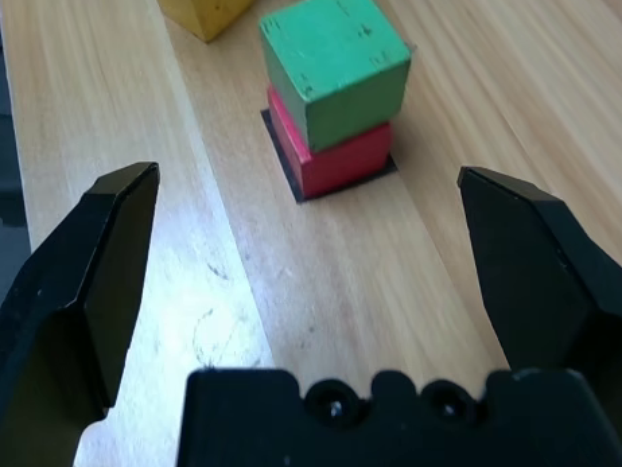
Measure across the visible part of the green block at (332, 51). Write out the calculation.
True size: about 5.3 cm
Opposite edges: (307, 0), (371, 128)
Apparent size = sqrt((371 - 307)^2 + (128 - 0)^2) = 143 px
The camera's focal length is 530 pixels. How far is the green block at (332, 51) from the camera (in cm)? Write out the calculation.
Depth = focal length * true size / apparent size = 530 * 5.3 / 143 = 19.6 cm
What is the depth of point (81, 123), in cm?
27.0
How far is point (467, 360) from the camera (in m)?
0.20
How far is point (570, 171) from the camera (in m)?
0.23
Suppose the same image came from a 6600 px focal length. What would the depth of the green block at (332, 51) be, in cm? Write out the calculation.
Depth = focal length * true size / apparent size = 6600 * 5.3 / 143 = 244.6 cm
